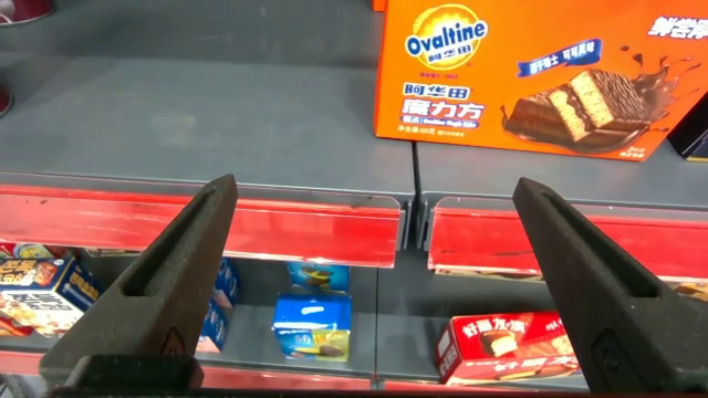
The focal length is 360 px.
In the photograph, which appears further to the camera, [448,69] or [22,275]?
[22,275]

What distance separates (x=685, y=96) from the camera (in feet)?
0.644

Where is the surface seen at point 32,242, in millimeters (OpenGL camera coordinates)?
(-212, -30, -238)

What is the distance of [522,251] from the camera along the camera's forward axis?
0.219m

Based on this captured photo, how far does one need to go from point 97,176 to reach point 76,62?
16.2 cm

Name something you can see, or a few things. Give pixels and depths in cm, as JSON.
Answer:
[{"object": "red box", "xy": [498, 343], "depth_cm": 46.3}]

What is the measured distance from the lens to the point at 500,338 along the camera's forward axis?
1.528 ft

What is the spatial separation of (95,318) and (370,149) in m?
0.192

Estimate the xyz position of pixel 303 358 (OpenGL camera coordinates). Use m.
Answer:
(-0.073, -0.239, -0.535)

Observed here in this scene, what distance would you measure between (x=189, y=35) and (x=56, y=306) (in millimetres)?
408

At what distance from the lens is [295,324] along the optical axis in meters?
0.436

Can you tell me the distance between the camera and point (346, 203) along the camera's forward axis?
8.54 inches

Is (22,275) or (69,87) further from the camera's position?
(22,275)

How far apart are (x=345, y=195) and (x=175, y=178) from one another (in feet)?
0.352

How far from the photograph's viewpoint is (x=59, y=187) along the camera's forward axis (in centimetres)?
22.5

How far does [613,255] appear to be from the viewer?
8.7 centimetres

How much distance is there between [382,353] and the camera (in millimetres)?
554
